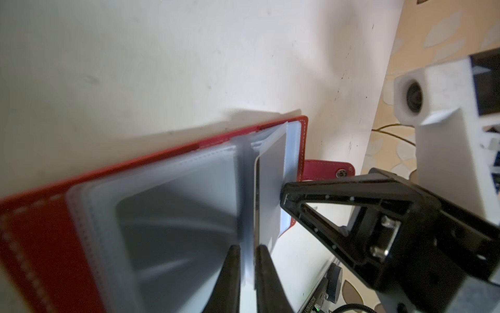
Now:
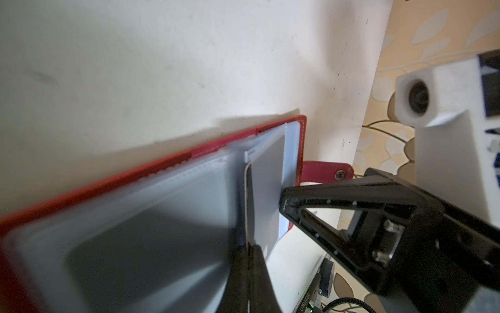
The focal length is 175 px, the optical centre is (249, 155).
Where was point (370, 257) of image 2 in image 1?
[368, 252]
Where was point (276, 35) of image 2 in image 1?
[276, 43]
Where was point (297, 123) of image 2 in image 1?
[298, 123]
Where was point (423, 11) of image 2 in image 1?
[435, 14]
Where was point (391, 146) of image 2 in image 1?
[402, 150]
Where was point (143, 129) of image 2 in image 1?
[161, 121]
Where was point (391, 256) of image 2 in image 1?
[387, 251]
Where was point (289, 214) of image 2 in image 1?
[289, 208]
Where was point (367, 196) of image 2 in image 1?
[365, 192]
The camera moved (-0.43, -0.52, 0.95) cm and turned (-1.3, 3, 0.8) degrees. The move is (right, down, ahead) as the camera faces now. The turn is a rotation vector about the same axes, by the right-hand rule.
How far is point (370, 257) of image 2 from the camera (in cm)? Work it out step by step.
Same point in image 1: (368, 252)
Lens distortion: small, but non-square pixels can throw off triangulation
Depth ≈ 11.9 cm
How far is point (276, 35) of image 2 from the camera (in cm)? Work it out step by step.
Same point in image 1: (276, 43)
Lens distortion: small, but non-square pixels can throw off triangulation
Depth ≈ 8.5 cm
